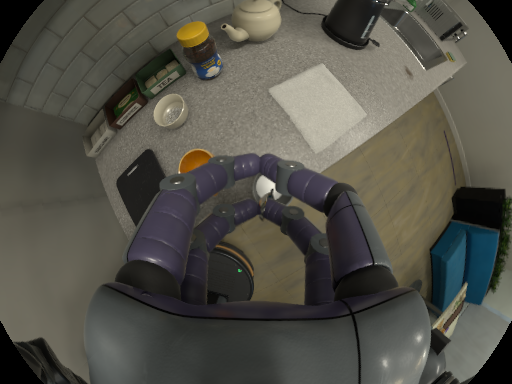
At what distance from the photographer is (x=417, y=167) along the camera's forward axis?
125.7 cm

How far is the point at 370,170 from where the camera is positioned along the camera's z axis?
127.8 centimetres

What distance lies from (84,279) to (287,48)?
133.6cm

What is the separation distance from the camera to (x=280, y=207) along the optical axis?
0.486 ft

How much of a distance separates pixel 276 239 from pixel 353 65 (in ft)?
4.054

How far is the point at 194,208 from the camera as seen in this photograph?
0.081 m

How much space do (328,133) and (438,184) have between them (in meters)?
2.223

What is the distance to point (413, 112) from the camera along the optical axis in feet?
4.008

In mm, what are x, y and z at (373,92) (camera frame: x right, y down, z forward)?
(357, -302, 377)

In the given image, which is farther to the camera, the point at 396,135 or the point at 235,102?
the point at 396,135

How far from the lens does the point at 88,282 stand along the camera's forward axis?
20.09 inches

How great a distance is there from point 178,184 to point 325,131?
0.399 m

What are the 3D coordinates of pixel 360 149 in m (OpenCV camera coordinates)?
(0.903, -0.367, 1.272)

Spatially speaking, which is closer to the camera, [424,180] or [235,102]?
[235,102]

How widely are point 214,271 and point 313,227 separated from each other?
1146 mm

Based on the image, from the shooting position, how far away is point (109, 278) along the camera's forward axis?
663mm

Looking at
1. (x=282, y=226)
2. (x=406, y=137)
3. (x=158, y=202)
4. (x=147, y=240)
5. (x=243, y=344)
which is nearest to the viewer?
(x=243, y=344)

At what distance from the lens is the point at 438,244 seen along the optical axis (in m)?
1.200

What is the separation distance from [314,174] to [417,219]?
6.967 feet

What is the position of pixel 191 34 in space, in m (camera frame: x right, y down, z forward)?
(-0.127, -0.311, 0.222)

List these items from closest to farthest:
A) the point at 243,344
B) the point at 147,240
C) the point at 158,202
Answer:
the point at 243,344 < the point at 147,240 < the point at 158,202

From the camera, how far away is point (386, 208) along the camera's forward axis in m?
1.291

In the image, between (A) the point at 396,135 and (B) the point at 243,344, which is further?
(A) the point at 396,135
